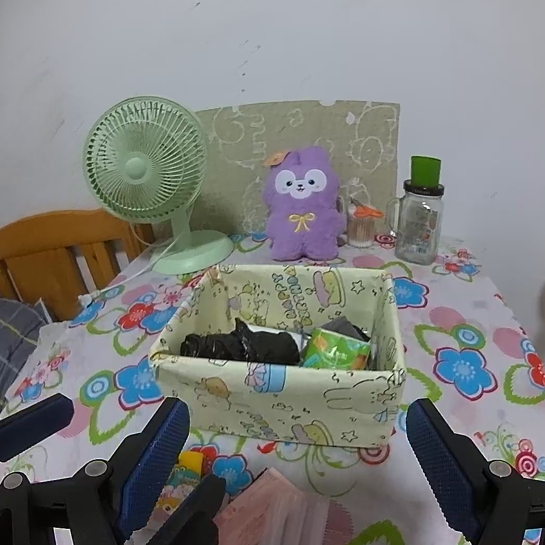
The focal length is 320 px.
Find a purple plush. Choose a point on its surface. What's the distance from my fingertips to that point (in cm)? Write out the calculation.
Where the fingertips would meet: pixel (299, 404), depth ≈ 12.9 cm
Purple plush: pixel (306, 222), depth ≈ 52.4 cm
Ahead = object depth − fingertip depth = 52.4 − 12.9 = 39.5 cm
Right of the fingertips ≈ 1.5 cm
Down from the fingertips ≈ -19.5 cm
Total distance = √(ahead² + right² + down²) = √(39.5² + 1.5² + (-19.5)²) = 44.1 cm
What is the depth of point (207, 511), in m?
0.093
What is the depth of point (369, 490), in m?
0.229
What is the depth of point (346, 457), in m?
0.256
